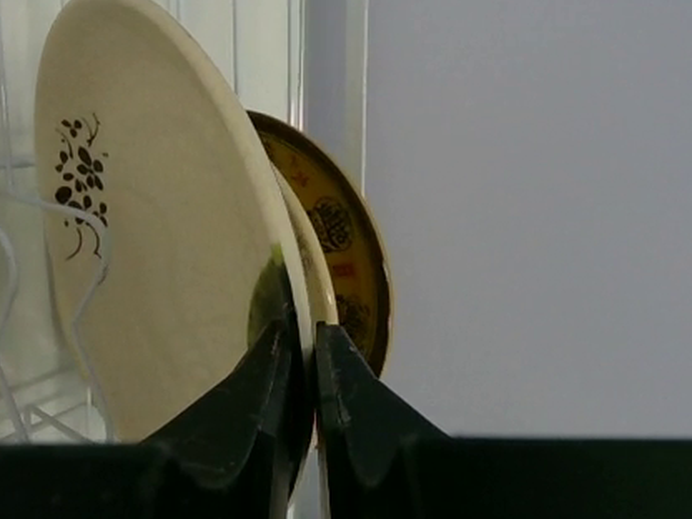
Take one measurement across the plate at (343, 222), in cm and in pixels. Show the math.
Physical span ≈ 9.0 cm
Edges: (295, 128), (388, 342)
Apparent span = √((388 - 295)² + (342 - 128)²) = 233 px
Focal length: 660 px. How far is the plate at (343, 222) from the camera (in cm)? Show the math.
Depth = focal length · physical span / apparent span = 660 · 9.0 / 233 = 25.5 cm
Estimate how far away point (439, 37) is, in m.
0.462
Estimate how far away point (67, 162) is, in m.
0.225
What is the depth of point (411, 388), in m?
0.514
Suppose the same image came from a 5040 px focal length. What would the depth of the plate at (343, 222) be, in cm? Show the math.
Depth = focal length · physical span / apparent span = 5040 · 9.0 / 233 = 194.7 cm
